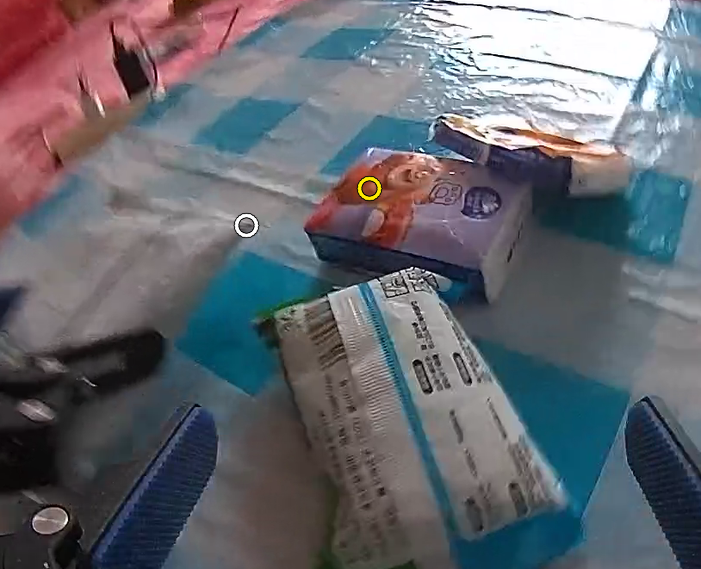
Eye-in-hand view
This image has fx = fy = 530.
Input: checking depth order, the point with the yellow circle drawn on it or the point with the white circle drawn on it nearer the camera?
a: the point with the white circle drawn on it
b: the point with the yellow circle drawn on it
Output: b
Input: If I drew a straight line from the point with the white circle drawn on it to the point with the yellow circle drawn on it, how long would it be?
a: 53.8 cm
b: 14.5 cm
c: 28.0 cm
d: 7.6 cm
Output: d
